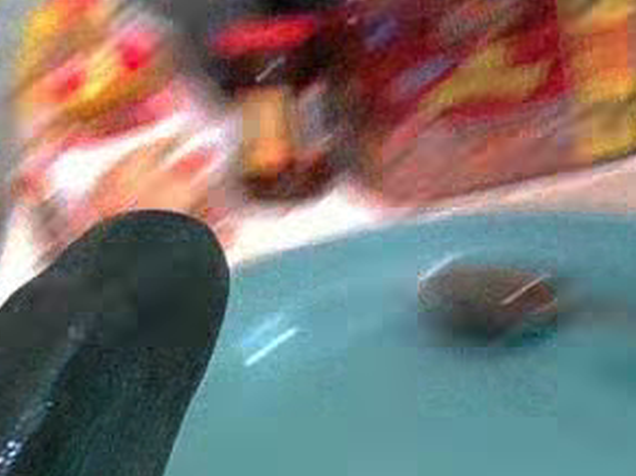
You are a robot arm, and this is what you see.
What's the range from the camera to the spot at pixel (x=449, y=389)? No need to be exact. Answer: 30 centimeters.
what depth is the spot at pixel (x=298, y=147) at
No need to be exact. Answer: Its depth is about 54 centimeters.
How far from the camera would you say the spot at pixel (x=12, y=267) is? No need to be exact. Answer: Approximately 53 centimeters.
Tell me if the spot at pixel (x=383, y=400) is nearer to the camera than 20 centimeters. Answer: No.
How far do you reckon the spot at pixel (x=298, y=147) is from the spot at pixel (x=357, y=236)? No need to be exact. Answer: It's about 18 centimeters.
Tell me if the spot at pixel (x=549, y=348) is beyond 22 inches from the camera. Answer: No.
